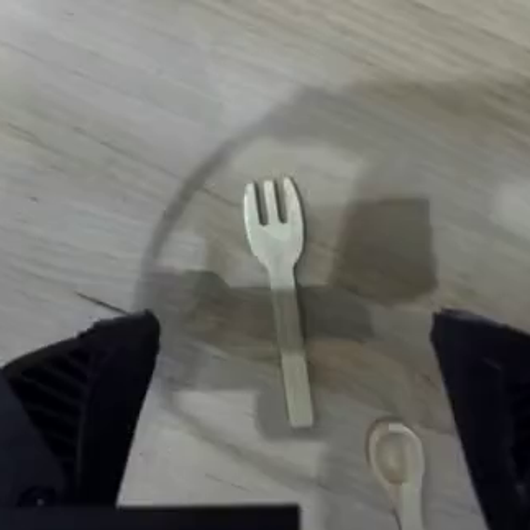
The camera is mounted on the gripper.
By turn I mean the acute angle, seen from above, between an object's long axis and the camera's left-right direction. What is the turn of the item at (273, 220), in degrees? about 81°
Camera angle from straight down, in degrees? about 9°
